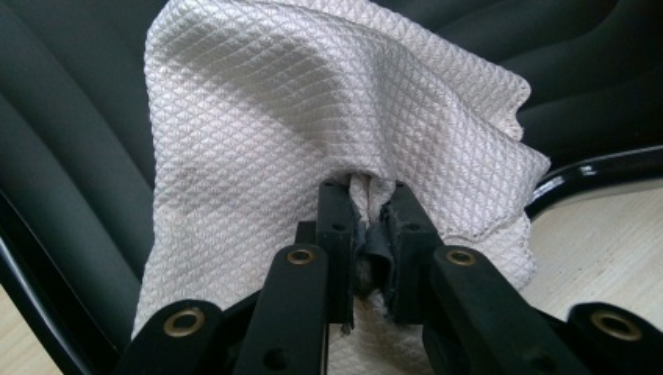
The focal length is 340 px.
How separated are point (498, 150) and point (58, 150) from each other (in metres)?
0.274

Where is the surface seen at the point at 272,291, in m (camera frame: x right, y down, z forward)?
(-0.011, 0.019, 0.064)

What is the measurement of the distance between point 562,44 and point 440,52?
0.339 ft

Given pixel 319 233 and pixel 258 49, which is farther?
pixel 258 49

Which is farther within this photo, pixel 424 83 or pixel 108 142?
pixel 108 142

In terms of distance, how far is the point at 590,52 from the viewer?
19.6 cm

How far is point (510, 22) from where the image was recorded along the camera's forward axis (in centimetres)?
20.3

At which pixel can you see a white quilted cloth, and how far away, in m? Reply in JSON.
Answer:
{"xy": [313, 124], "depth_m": 0.115}

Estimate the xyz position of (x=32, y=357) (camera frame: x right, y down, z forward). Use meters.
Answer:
(-0.216, 0.122, 0.244)

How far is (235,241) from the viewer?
5.50 inches

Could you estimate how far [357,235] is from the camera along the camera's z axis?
94mm

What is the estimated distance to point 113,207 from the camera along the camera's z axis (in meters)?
0.223

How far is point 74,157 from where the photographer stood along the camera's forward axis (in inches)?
9.09

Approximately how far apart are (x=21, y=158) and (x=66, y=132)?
0.038 metres

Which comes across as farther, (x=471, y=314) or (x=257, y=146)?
(x=257, y=146)

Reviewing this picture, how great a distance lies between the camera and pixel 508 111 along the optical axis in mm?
165

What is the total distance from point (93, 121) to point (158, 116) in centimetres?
13.7

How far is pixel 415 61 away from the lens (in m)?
0.123
